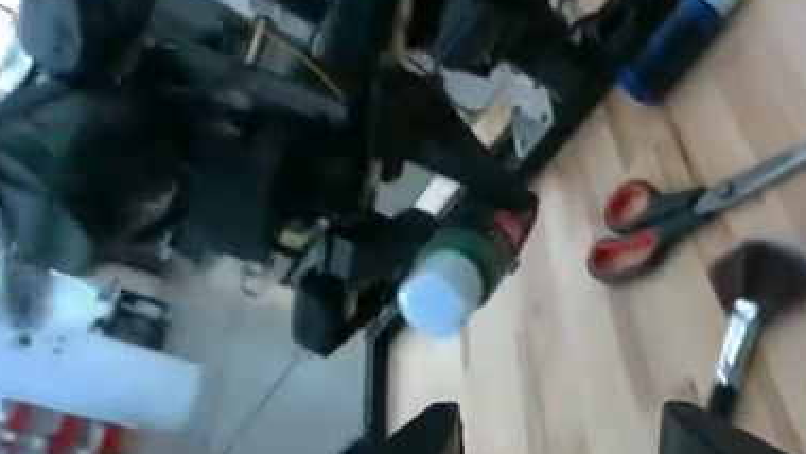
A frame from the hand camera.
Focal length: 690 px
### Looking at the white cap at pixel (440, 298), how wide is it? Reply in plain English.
My estimate is 3.2 cm.

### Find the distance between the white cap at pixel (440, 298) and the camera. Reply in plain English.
25.1 cm or so.

